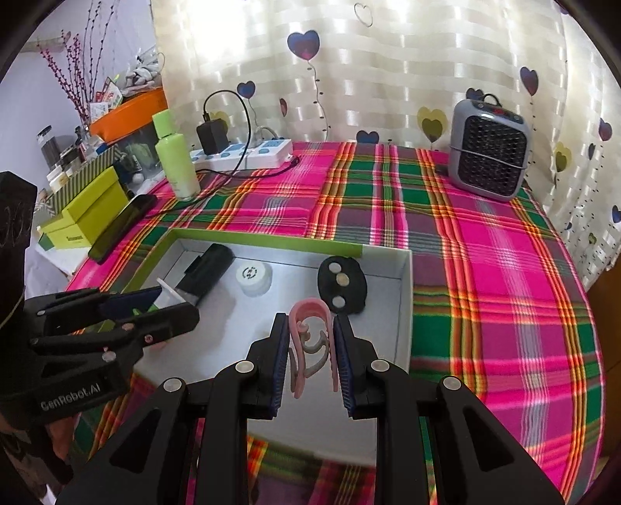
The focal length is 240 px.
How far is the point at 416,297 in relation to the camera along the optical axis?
0.179 m

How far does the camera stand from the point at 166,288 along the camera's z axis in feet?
0.440

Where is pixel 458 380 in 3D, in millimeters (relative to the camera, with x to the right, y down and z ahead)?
(52, 41, 63)

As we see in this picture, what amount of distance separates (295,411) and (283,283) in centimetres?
10.7

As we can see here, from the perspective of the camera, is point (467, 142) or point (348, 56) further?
point (348, 56)

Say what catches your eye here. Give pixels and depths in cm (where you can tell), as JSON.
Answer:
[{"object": "black disc", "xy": [342, 286], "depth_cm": 16.9}, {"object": "pink clip", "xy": [311, 334]}]

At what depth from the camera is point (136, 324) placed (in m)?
0.099

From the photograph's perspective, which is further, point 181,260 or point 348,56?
point 348,56

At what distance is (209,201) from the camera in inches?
12.75

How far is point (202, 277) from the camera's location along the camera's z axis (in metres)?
0.200

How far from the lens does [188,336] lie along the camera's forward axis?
0.587ft

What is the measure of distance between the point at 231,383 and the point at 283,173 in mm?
337

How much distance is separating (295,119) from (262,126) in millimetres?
89

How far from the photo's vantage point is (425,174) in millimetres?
313

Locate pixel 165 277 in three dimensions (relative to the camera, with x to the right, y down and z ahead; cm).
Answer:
(-15.6, 1.9, 22.7)

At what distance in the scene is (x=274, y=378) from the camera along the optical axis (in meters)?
0.074

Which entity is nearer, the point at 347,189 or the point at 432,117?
the point at 347,189

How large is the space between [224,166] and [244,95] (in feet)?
0.712
